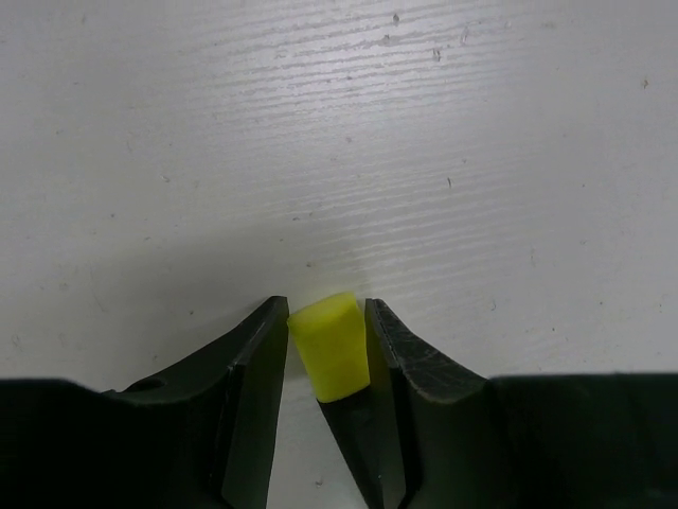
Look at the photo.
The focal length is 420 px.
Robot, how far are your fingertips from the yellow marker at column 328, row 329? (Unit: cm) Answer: Roughly 0.9 centimetres
